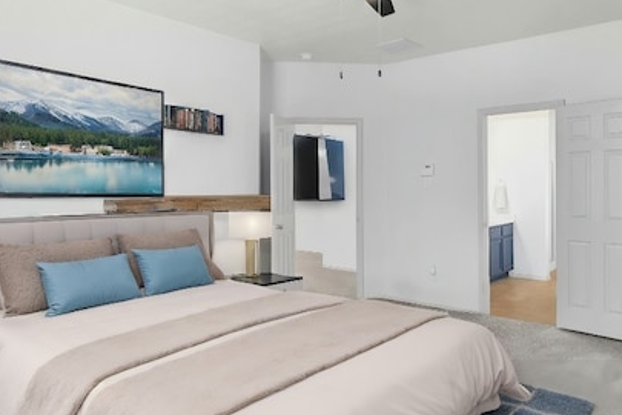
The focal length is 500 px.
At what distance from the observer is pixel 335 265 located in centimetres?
835

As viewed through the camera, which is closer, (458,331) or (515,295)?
(458,331)

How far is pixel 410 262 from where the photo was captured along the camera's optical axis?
220 inches

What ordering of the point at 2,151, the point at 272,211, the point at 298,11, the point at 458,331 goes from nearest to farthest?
1. the point at 458,331
2. the point at 2,151
3. the point at 298,11
4. the point at 272,211

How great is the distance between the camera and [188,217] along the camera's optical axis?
4.36 metres

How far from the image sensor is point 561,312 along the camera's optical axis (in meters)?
4.41

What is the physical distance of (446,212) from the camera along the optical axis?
5.28m

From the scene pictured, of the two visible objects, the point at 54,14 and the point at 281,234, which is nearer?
the point at 54,14

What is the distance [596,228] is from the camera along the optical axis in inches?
164

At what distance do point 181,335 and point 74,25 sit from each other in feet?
8.41

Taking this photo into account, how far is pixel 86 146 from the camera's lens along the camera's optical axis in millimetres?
3834

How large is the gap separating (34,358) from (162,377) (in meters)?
0.76

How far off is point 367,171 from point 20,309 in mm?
3705

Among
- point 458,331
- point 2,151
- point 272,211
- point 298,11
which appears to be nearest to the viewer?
point 458,331

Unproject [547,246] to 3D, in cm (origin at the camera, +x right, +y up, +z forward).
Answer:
(328, -54, 674)

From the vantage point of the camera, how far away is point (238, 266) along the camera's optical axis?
482cm

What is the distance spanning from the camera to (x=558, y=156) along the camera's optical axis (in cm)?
440

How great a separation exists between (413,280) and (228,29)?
323 cm

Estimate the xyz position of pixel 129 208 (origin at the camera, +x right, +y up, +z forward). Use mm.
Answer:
(-1404, -2, 4069)

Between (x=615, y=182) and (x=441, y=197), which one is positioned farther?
(x=441, y=197)

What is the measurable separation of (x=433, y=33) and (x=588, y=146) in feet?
5.61

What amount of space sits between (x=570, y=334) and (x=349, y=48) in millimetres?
3408

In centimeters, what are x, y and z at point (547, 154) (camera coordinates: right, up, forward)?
(329, 74, 672)
